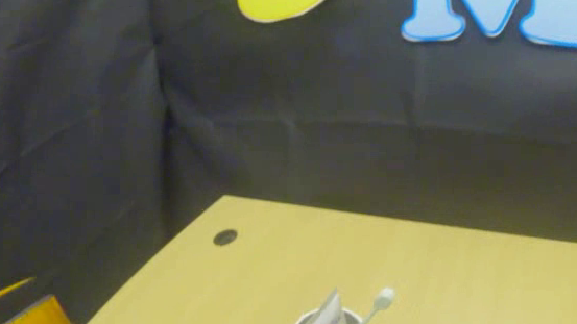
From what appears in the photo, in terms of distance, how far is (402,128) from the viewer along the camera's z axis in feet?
2.04

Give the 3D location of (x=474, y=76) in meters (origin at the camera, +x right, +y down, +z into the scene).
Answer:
(0.286, -0.179, 0.499)

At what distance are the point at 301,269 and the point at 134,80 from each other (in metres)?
0.80

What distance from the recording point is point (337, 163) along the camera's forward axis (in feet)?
2.48

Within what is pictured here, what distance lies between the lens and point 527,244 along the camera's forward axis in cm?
45.9

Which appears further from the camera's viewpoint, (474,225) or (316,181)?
(316,181)

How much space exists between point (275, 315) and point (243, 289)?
0.10 metres

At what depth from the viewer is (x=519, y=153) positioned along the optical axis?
0.49 metres

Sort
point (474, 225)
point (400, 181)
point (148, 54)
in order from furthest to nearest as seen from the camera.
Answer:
point (148, 54), point (400, 181), point (474, 225)

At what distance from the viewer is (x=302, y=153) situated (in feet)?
2.66

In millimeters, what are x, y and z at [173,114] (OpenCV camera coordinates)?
(-338, -173, 962)

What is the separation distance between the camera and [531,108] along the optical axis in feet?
1.47

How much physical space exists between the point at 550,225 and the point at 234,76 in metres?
0.79

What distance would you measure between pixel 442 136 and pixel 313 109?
0.28m

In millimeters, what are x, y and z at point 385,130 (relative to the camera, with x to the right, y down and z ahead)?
(183, -73, 649)

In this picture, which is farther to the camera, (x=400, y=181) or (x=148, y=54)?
(x=148, y=54)

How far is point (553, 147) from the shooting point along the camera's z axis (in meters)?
0.44

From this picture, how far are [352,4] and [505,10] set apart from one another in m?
0.27

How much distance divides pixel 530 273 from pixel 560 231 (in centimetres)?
16.5

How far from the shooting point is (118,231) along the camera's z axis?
1.01m

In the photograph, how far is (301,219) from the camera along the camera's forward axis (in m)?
0.70

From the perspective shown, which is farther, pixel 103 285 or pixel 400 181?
pixel 103 285

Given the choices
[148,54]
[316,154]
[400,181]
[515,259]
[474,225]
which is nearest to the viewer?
[515,259]
